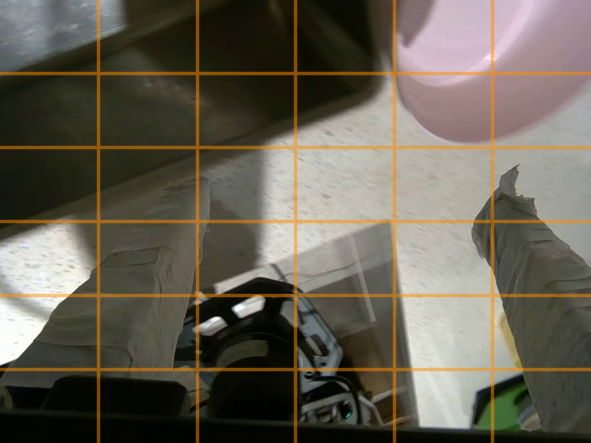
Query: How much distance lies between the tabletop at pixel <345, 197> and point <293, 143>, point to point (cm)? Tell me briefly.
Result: About 5.7 centimeters.
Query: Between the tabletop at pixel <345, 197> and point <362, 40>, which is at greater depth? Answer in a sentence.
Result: I think the tabletop at pixel <345, 197>.
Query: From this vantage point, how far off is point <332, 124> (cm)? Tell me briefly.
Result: Approximately 23.1 centimeters.
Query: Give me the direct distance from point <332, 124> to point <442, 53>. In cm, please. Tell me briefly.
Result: Around 7.3 centimeters.
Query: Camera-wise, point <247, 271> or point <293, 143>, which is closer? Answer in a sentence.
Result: Point <293, 143> is nearer.
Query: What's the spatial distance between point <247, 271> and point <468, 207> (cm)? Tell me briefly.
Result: Close to 17.6 centimeters.
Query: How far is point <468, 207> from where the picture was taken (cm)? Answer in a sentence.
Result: I'd estimate 30.1 centimeters.
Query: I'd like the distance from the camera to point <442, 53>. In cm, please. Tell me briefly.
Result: 21.8 centimeters, roughly.
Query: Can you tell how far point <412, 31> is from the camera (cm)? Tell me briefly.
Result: 20.9 centimeters or so.
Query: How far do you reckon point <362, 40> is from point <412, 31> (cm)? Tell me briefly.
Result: ~2.6 centimeters
